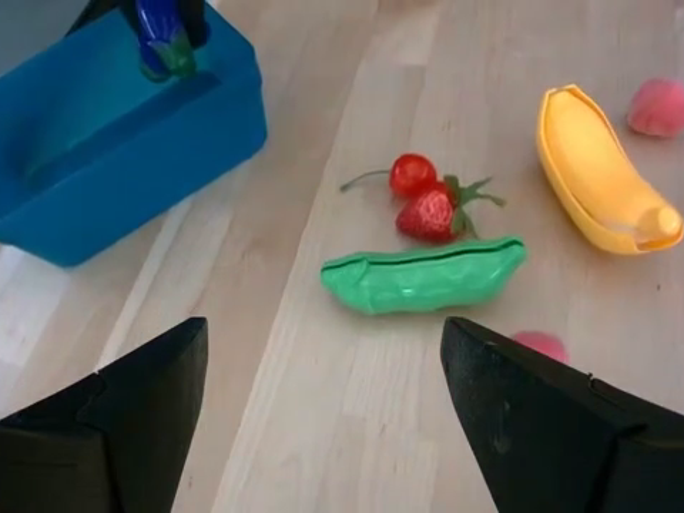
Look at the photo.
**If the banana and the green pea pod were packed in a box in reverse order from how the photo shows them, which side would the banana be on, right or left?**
left

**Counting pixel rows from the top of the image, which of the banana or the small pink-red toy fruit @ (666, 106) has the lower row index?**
the small pink-red toy fruit

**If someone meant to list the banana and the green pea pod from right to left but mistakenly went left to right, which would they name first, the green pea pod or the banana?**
the green pea pod

